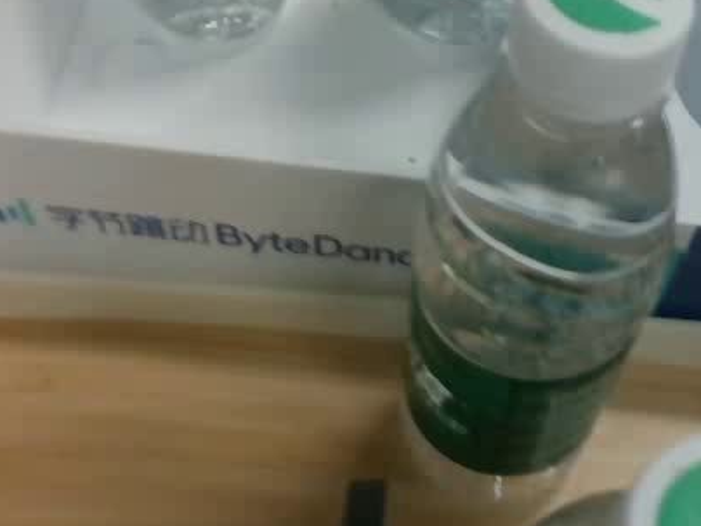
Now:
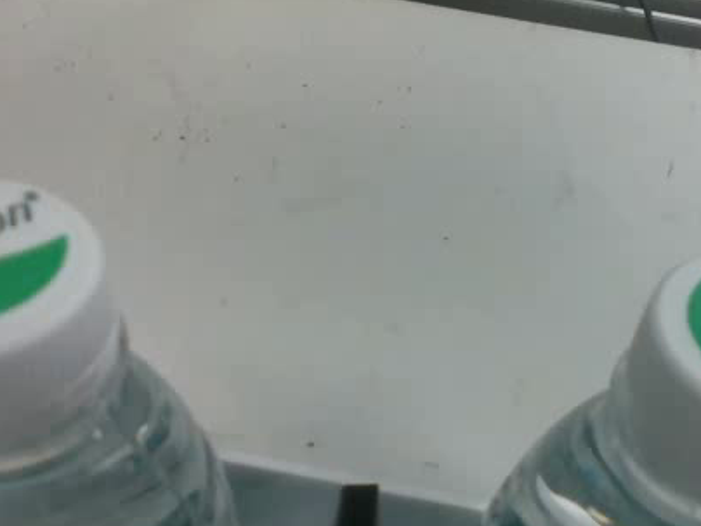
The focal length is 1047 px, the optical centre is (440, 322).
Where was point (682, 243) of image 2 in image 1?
out of view
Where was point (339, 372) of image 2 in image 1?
out of view
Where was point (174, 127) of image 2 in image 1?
out of view
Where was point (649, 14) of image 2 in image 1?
out of view
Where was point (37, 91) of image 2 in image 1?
out of view
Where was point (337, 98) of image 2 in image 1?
out of view
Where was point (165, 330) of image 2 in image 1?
out of view
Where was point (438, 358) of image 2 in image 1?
out of view
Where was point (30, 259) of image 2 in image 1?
out of view
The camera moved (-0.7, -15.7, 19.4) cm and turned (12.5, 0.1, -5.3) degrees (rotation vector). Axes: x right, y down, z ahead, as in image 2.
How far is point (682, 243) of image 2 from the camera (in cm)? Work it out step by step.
In image 1: out of view, so can't triangulate
Estimated depth ≈ 41.7 cm
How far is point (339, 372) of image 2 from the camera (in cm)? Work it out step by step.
In image 1: out of view, so can't triangulate
Estimated depth ≈ 35.4 cm
